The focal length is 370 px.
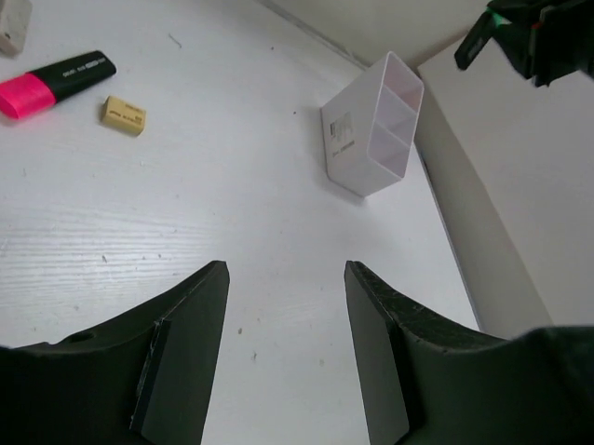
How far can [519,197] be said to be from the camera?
730mm

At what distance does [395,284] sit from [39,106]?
0.478m

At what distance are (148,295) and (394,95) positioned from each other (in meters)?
0.417

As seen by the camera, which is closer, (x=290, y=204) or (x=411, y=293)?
(x=290, y=204)

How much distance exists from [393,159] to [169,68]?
13.26 inches

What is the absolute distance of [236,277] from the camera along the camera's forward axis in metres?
0.350

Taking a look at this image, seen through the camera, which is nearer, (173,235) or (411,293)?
(173,235)

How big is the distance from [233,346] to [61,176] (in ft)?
0.637

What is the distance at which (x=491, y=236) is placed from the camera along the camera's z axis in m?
0.777

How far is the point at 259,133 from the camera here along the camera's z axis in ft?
1.491

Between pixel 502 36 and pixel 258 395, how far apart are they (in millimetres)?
446

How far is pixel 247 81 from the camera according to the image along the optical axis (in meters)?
0.477

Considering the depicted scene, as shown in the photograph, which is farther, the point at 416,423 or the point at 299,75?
the point at 299,75

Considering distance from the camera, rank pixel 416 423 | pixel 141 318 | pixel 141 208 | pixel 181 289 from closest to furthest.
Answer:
pixel 416 423 < pixel 141 318 < pixel 181 289 < pixel 141 208

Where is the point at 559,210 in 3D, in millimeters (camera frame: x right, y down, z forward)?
(501, -22, 686)

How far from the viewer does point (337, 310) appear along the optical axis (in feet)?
1.435

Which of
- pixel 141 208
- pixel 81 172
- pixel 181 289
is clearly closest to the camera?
pixel 181 289

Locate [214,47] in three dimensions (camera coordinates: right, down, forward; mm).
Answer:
(-103, -218, 457)

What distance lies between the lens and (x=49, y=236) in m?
0.252

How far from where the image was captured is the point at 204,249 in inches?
13.28

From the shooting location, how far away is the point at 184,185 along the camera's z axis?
0.348 m

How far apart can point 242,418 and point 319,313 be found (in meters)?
0.146

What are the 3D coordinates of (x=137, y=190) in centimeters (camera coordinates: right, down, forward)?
(-13.6, -2.7, 31.2)
